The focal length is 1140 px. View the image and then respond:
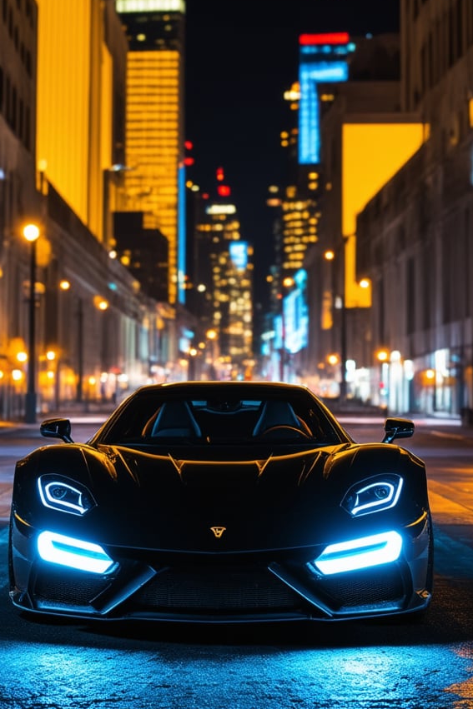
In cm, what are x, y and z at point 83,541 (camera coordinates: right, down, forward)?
(-69, 85, 516)

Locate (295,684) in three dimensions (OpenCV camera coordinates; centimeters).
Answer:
(26, 143, 493)

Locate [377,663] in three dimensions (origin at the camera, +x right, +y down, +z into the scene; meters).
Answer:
(0.66, 1.45, 5.34)

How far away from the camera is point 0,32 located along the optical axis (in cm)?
6572

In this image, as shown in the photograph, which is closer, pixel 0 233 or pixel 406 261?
pixel 0 233

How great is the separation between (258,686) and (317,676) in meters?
0.33

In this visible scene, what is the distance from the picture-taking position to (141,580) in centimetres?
501

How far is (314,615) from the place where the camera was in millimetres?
5060

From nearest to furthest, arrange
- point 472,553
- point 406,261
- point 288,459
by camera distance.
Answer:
point 288,459 < point 472,553 < point 406,261

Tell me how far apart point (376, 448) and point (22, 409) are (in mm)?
63632

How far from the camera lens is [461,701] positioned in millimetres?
4691

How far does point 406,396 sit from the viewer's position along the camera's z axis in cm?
7636

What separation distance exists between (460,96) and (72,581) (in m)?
60.3

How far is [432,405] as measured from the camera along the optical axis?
65349 mm

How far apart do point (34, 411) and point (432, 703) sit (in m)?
39.5

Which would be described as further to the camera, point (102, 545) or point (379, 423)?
point (379, 423)

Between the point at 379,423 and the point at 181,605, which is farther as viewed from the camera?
the point at 379,423

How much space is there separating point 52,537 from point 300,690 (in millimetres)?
1339

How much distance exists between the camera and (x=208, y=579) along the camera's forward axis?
4.99 metres

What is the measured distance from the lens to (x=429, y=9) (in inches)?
2877

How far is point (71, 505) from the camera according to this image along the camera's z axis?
5392 millimetres

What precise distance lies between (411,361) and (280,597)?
7160 centimetres

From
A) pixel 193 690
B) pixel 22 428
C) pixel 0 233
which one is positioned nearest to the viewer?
pixel 193 690
